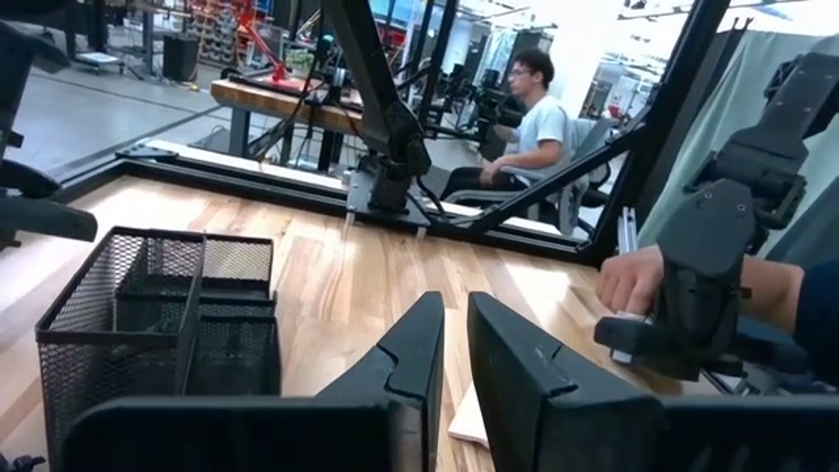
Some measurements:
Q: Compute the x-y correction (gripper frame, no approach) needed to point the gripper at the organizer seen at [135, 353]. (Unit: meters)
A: left 0.147 m, down 0.064 m
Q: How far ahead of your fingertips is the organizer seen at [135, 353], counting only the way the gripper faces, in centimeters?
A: 7.3 cm
